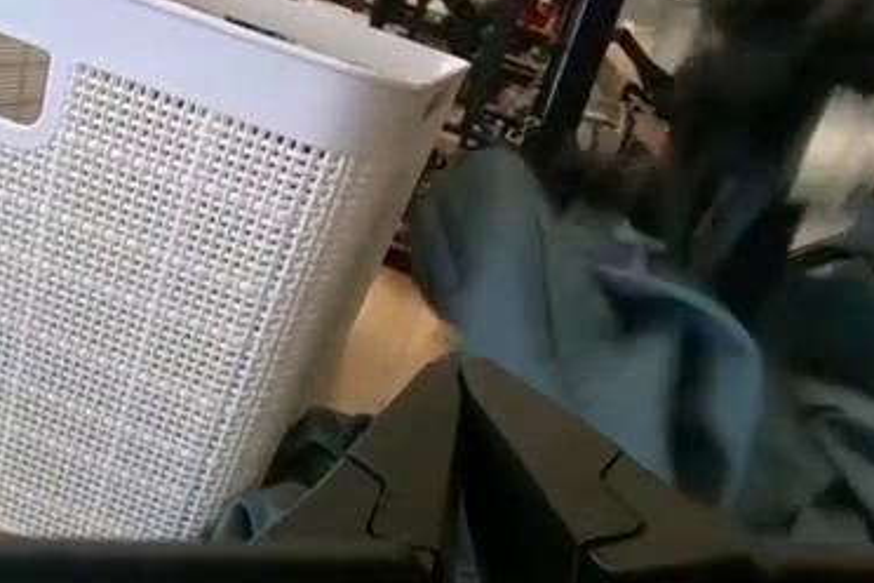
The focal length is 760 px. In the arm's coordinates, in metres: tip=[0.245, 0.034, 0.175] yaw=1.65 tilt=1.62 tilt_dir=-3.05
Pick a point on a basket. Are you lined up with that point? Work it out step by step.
Basket: at (22, 161)
Spot straight below the gripper: below the picture
Offset right in the picture ≈ -0.113 m
Offset up in the picture ≈ 0.120 m
Picture right, in the arm's axes = (cos(yaw), sin(yaw)) = (cos(1.65), sin(1.65)) = (-0.079, 0.997)
Picture up, in the arm's axes = (-sin(yaw), cos(yaw)) = (-0.997, -0.079)
Move = offset right × picture right + offset up × picture up = -0.113 × (-0.079, 0.997) + 0.120 × (-0.997, -0.079) = (-0.111, -0.122) m
Goal = tip + move = (0.245, 0.034) + (-0.111, -0.122) = (0.134, -0.088) m
Length of the move = √((-0.111)² + (-0.122)²) = 0.165 m
Lined up (within 0.02 m)? 0.165 ≥ 0.02, so no
